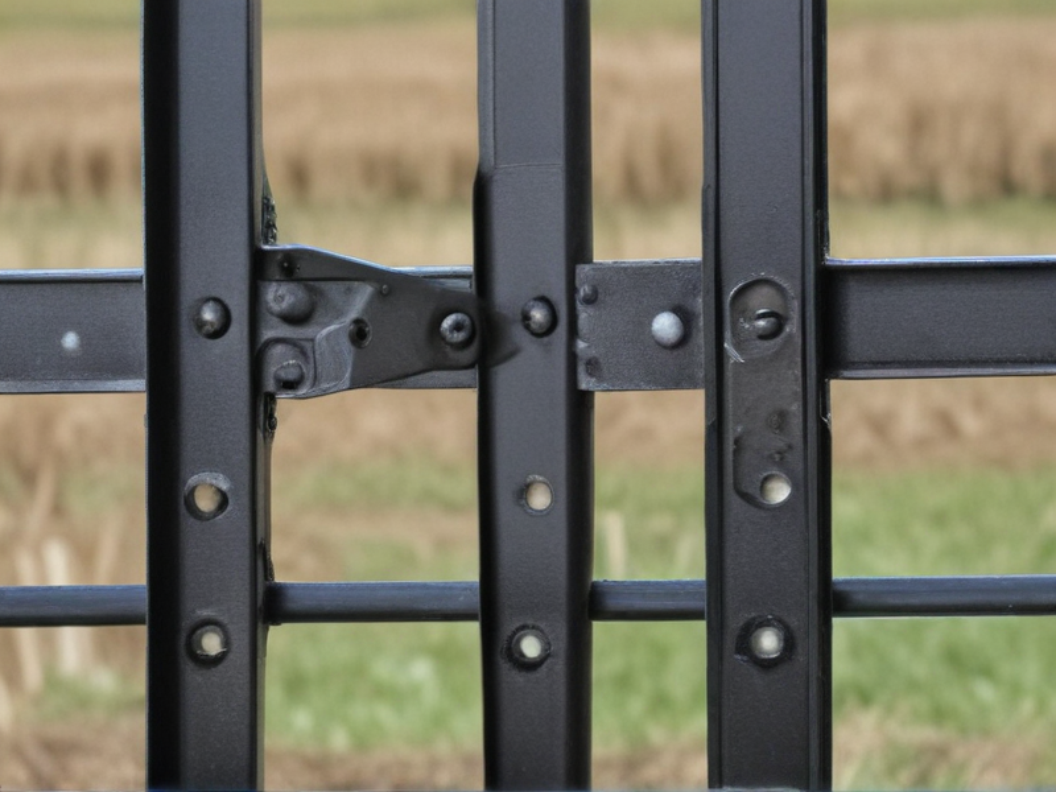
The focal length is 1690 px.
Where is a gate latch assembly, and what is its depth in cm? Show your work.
Location: (357, 322)
Edges: (259, 317), (478, 330)
Span in pixels = √((478 − 259)² + (330 − 317)²) = 219 px
Actual span ≈ 10.0 cm
Depth = focal length × actual span ÷ span in pixels = 1690 × 10.0 ÷ 219 = 77.2 cm
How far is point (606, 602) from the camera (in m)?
0.798
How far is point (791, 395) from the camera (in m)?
0.761
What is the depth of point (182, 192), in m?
0.783
